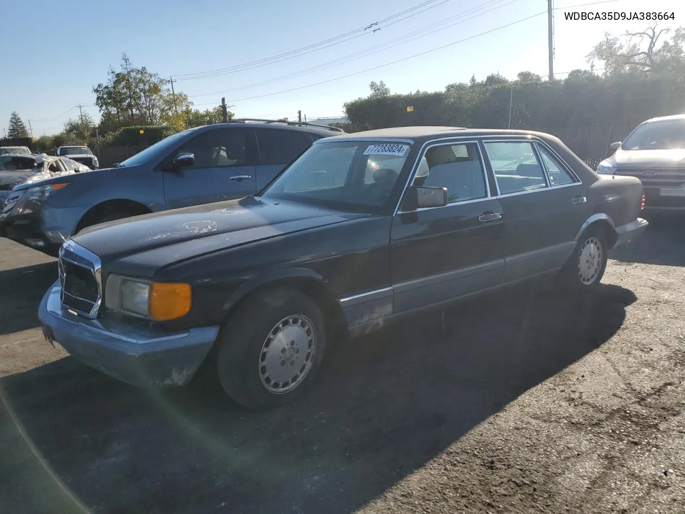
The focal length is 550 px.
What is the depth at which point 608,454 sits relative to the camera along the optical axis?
2.80 m

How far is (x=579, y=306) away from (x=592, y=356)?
1.22 metres

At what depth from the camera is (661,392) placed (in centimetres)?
346

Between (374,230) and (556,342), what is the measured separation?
183cm

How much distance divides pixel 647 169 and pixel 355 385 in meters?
7.17

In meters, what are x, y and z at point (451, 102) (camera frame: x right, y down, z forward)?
(5.34, -7.57, 26.92)

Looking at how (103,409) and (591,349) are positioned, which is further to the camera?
(591,349)

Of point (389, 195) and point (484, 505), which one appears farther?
point (389, 195)

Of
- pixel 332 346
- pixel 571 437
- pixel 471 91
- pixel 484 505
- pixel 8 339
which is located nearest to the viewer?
pixel 484 505

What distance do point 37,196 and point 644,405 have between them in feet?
19.7

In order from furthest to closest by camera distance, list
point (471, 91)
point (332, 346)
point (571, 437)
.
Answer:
point (471, 91) > point (332, 346) > point (571, 437)

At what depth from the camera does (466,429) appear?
305 centimetres

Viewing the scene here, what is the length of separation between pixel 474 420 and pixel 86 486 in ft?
6.73

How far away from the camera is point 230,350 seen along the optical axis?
3.02 metres

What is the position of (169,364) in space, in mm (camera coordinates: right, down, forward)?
(-893, 555, 2842)

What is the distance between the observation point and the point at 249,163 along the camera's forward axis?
22.7ft

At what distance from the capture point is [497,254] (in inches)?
173

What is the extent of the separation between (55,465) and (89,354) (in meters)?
0.57

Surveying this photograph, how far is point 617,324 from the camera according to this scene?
466cm

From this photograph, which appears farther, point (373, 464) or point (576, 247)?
point (576, 247)

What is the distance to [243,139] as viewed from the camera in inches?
274

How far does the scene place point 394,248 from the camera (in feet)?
12.1

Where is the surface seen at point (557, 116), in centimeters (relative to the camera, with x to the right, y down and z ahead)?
(914, -594, 2330)
